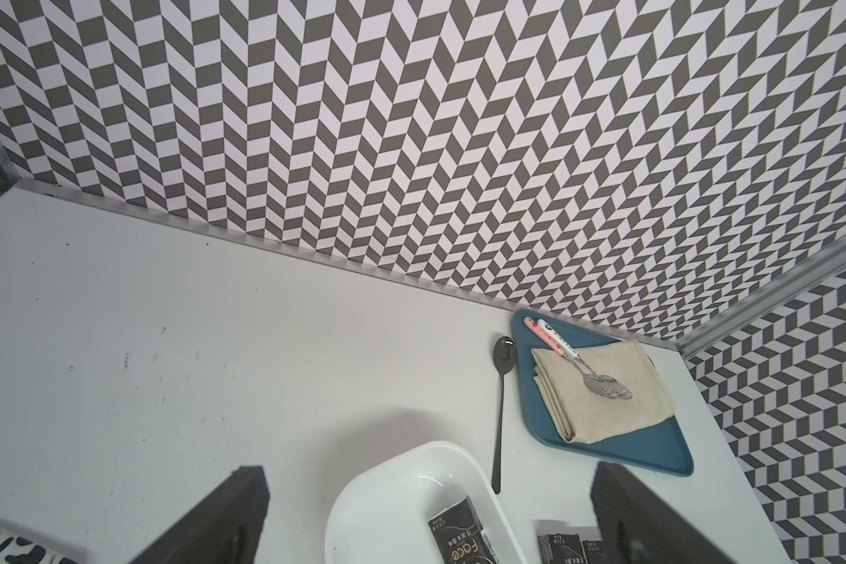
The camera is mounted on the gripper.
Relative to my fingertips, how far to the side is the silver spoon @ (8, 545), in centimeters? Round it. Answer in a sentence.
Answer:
The lateral move that lines the hand up with the silver spoon @ (8, 545) is 29 centimeters left.
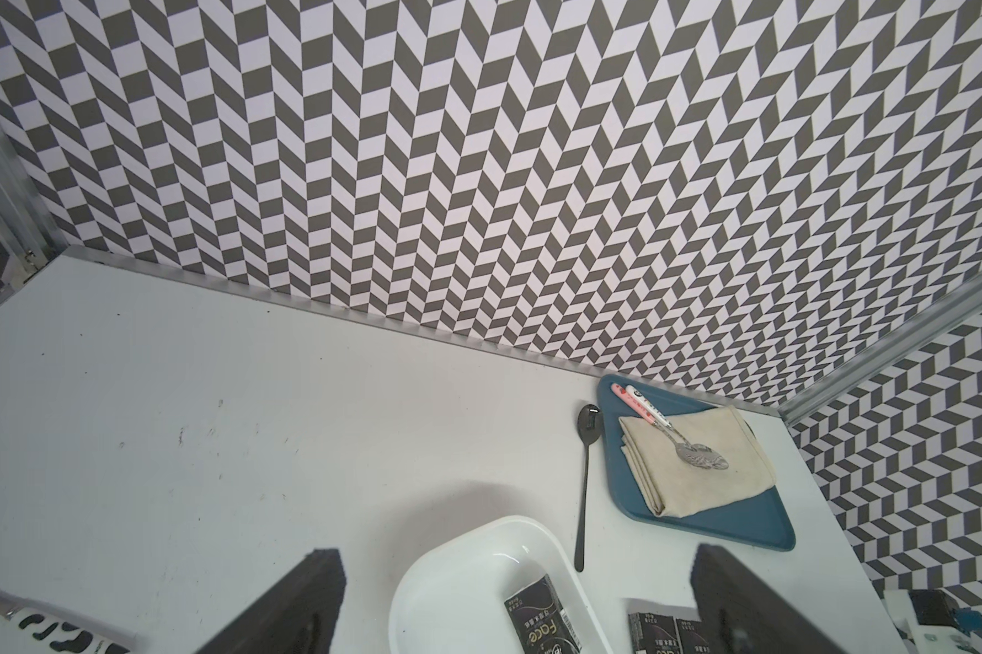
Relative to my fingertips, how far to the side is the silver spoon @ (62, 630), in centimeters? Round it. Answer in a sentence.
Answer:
The lateral move that lines the hand up with the silver spoon @ (62, 630) is 30 centimeters left.
